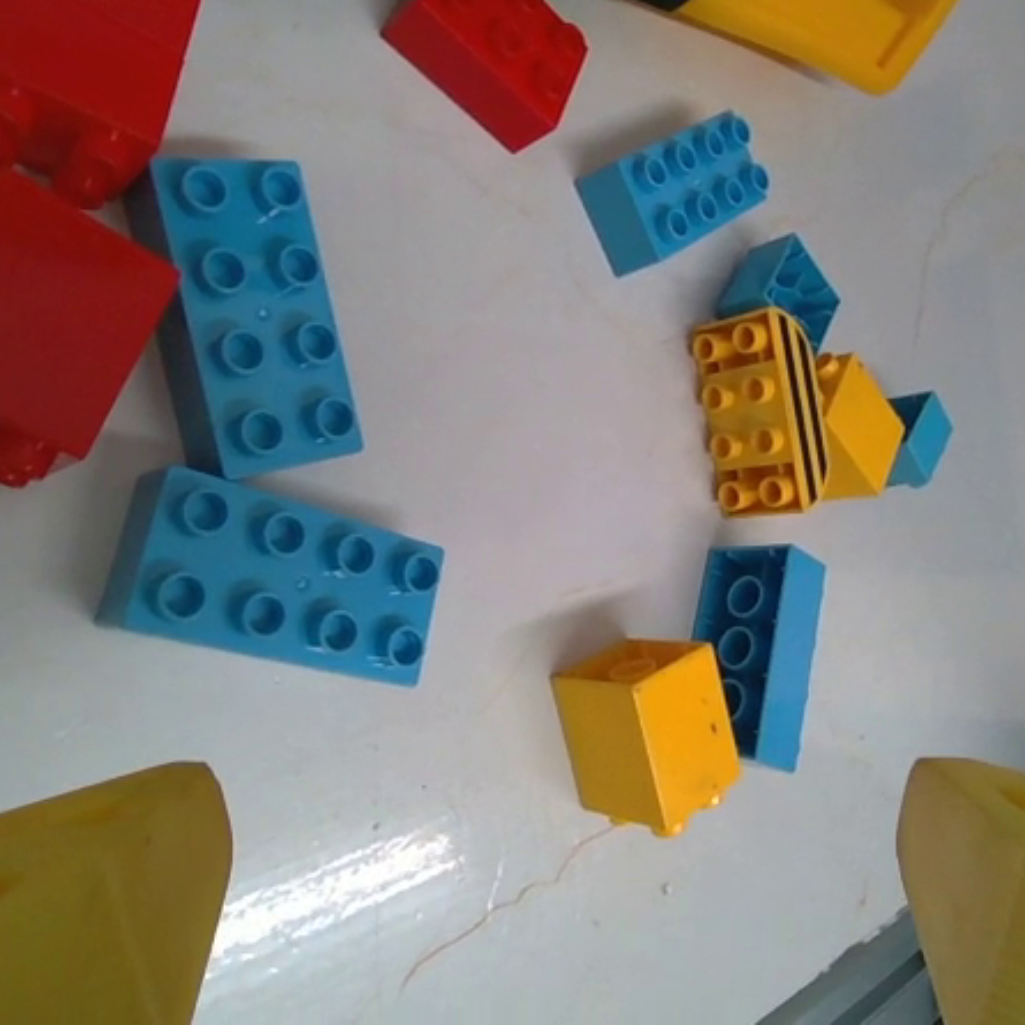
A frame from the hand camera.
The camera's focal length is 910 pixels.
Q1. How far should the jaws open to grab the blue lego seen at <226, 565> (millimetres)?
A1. Close to 30 millimetres.

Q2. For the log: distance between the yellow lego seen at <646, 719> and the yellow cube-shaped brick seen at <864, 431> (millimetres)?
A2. My estimate is 135 millimetres.

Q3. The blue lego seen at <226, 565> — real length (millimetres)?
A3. It's about 64 millimetres long.

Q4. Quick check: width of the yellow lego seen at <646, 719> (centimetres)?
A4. Just about 4.3 centimetres.

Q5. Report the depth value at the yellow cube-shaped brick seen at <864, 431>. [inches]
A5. About 11.9 inches from the camera.

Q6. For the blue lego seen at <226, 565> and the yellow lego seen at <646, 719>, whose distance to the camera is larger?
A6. The yellow lego is the more distant one.

